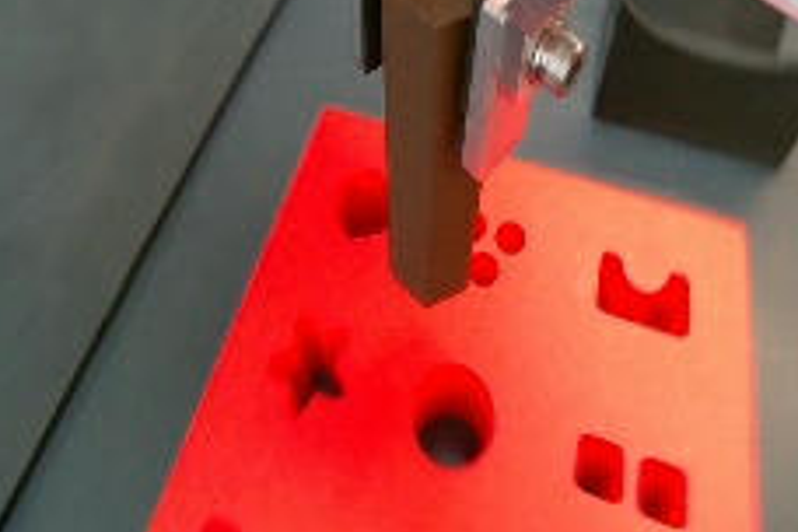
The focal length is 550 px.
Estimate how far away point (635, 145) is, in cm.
36.1
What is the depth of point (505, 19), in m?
0.107
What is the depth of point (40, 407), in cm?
28.6
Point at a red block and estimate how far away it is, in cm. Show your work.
Location: (544, 449)
Endpoints: (215, 378), (754, 378)
Size in the image = 754 - 215 = 539 px
True size ≈ 23.9 cm
Depth = focal length * true size / size in the image = 550 * 23.9 / 539 = 24.4 cm
